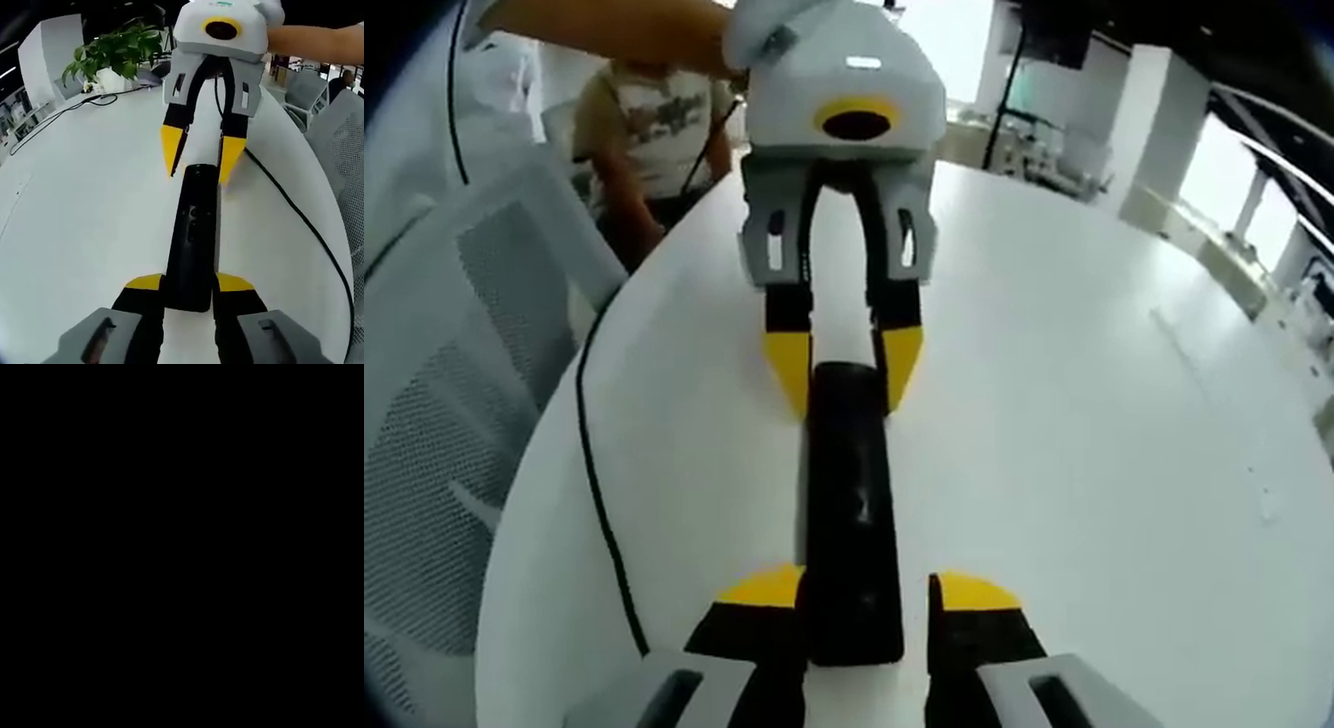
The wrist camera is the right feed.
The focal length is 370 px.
[request] Point (684, 387) or the remote located at (851, 504), farther from camera? Format: JSON
[reply] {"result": "point (684, 387)"}
[request] Point (579, 370) or point (846, 664), farther from camera? Format: JSON
[reply] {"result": "point (579, 370)"}
[request] Point (1091, 617) or point (1064, 237), farther from camera? Format: JSON
[reply] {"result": "point (1064, 237)"}
[request] Point (592, 433) or point (827, 227), farther from camera? Format: JSON
[reply] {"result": "point (827, 227)"}
[request] How far from point (1064, 237) is the remote located at (851, 504)? Measure in cm. Format: JSON
[reply] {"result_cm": 50.3}
[request] How much distance lies between point (846, 664) and point (579, 370), point to point? Measure in cm. Format: JSON
[reply] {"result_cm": 23.4}
